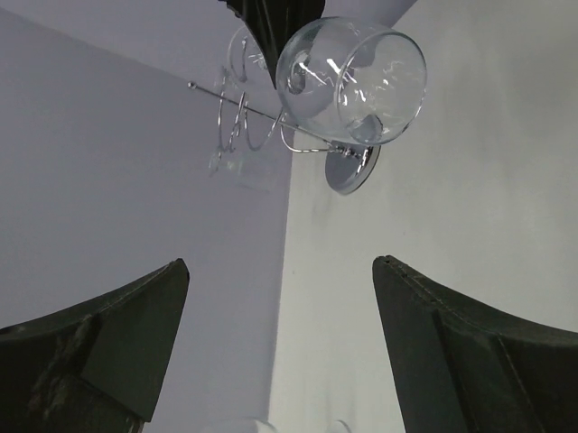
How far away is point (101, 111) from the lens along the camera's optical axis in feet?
2.42

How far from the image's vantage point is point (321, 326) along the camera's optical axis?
615 millimetres

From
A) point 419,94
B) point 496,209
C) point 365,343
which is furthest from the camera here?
point 365,343

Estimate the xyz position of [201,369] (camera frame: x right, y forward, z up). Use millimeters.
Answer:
(-175, 686, -290)

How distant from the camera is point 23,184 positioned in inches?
24.97

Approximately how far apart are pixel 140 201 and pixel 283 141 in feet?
1.17

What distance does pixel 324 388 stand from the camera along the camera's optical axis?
567 millimetres

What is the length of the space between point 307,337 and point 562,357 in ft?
2.07

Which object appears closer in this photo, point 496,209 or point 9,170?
point 496,209

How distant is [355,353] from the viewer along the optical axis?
51.9 centimetres

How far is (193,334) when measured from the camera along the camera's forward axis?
0.70 m

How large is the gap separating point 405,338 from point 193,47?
2.648 feet

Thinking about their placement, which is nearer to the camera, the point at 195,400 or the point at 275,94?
the point at 195,400

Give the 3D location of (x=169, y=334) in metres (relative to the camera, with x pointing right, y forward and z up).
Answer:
(-0.047, 0.134, -0.043)

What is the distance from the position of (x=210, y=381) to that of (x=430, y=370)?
2.241 ft

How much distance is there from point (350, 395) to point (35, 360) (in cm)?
51.1

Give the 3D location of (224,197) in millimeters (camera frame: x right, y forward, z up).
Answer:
(-154, 813, 55)

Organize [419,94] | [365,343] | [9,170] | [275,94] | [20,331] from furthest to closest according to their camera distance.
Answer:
[275,94]
[9,170]
[365,343]
[419,94]
[20,331]

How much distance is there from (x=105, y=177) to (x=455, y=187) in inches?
25.03

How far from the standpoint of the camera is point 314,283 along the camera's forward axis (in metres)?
0.67

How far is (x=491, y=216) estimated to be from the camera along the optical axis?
37.5cm

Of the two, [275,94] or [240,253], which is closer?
[240,253]

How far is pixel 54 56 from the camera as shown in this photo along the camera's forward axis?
0.73m
